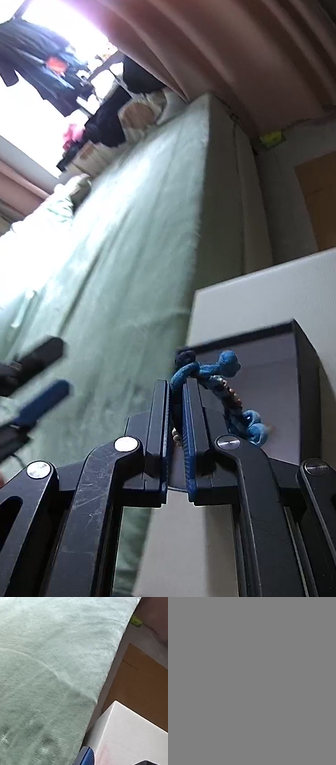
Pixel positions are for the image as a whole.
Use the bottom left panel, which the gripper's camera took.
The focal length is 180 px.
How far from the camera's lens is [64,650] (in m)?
0.335

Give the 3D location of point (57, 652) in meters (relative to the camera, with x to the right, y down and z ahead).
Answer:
(-0.050, -0.052, 0.327)

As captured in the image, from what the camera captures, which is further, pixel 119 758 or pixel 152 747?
pixel 152 747

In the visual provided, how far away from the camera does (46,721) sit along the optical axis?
239 mm

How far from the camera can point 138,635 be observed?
1434 millimetres

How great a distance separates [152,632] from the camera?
157.4 centimetres

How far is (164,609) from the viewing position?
132.0cm

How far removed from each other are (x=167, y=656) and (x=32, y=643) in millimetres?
1371

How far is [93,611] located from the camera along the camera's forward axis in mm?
476

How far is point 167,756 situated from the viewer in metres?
0.274

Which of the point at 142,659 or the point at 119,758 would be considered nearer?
the point at 119,758

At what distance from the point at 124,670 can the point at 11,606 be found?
2.776 ft

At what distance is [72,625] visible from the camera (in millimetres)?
396

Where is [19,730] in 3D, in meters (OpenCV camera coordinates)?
(-0.087, 0.060, 0.217)

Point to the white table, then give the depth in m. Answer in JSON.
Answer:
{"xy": [136, 733], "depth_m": 0.280}

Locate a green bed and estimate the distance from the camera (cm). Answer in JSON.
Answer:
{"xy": [5, 646], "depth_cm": 28.7}

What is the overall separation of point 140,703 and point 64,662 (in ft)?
2.474

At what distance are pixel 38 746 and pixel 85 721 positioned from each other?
0.085m

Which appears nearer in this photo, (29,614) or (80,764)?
(80,764)
